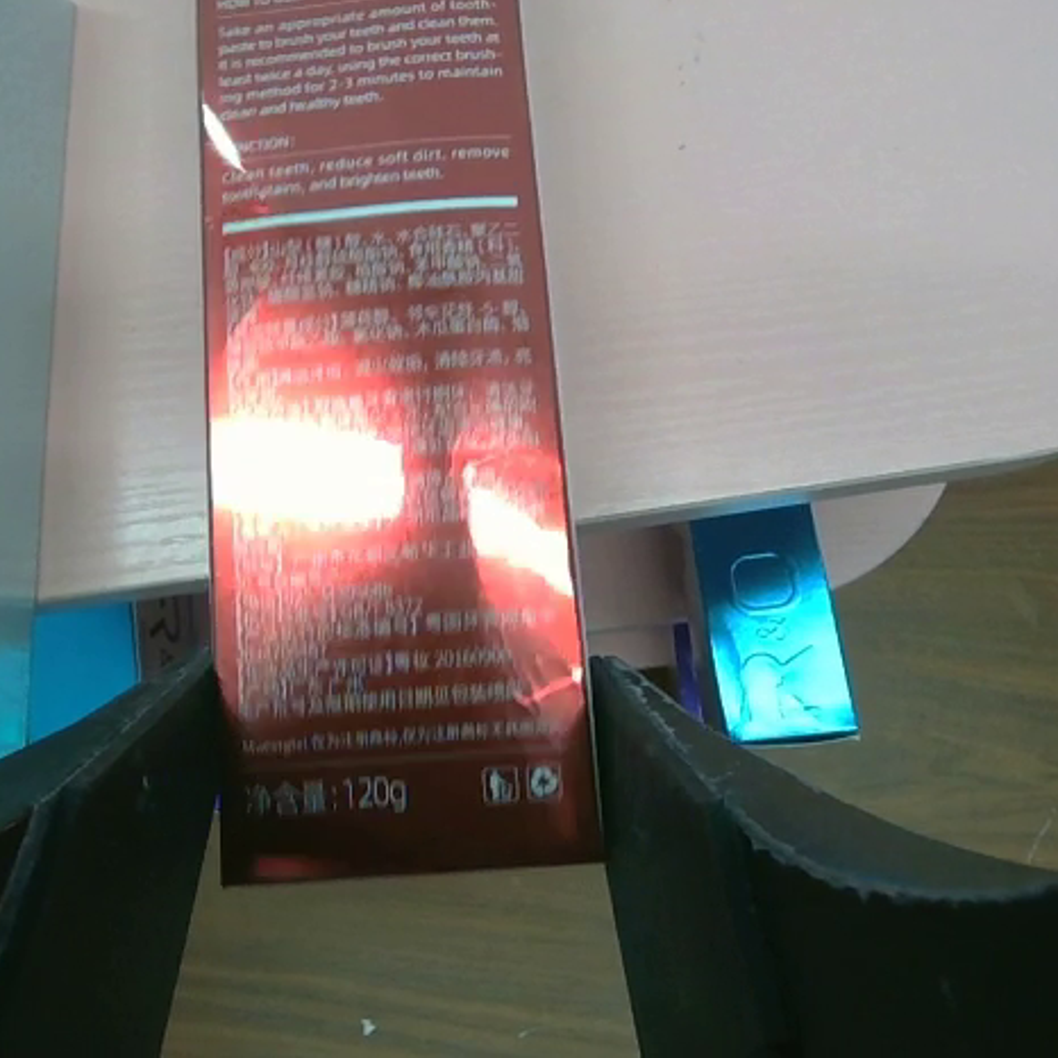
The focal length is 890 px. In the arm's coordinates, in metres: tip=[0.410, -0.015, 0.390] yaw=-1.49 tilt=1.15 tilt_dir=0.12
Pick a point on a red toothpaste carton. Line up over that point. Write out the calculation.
Red toothpaste carton: at (398, 627)
Going straight down, the gripper lands at: (406, 666)
Offset right in the image ≈ 0.001 m
Offset up in the image ≈ 0.002 m
Image right, in the arm's axes = (cos(yaw), sin(yaw)) = (cos(-1.49), sin(-1.49)) = (0.081, -0.997)
Image up, in the arm's axes = (-sin(yaw), cos(yaw)) = (0.997, 0.081)
Move = offset right × image right + offset up × image up = 0.001 × (0.081, -0.997) + 0.002 × (0.997, 0.081) = (0.002, -0.001) m
Target = tip + move = (0.410, -0.015) + (0.002, -0.001) = (0.412, -0.016) m
Length of the move = √(0.002² + (-0.001)²) = 0.002 m
Lined up to begin with (within 0.02 m)? 0.002 < 0.02, so yes
